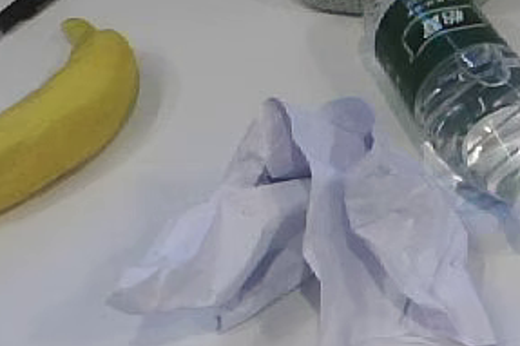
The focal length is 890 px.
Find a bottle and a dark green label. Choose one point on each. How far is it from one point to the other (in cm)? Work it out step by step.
Bottle: pixel (479, 107), depth ≈ 41.5 cm
Dark green label: pixel (435, 20), depth ≈ 43.9 cm
Difference across the image ≈ 5.1 cm
Depth difference = 43.9 − 41.5 = 2.4 cm
Straight-line distance = √(difference across the image² + depth difference²) = √(5.1² + 2.4²) = 5.6 cm
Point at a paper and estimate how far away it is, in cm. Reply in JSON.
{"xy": [317, 198], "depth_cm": 35.9}
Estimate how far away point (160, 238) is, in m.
0.360
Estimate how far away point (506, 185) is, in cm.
41.0
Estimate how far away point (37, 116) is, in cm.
42.8
